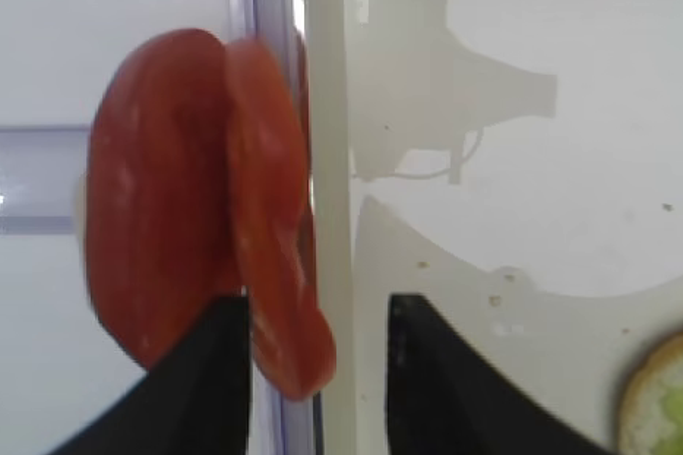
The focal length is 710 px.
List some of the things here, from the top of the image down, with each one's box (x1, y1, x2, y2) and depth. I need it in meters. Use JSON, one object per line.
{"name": "red sausage", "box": [85, 29, 241, 367], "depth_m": 0.158}
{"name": "red sausage", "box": [227, 40, 336, 399], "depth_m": 0.162}

